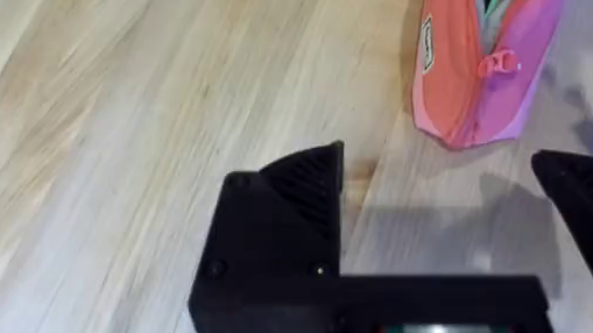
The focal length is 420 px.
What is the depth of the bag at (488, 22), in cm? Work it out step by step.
Physical size ≈ 8.1 cm
Edge pixels: (424, 6), (550, 39)
Size in the image = √((550 - 424)² + (39 - 6)²) = 130 px
Distance from the camera = focal length × physical size / size in the image = 420 × 8.1 / 130 = 26.2 cm
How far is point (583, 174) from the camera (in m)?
0.18
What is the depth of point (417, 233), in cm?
29.6
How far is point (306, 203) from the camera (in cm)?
15.5
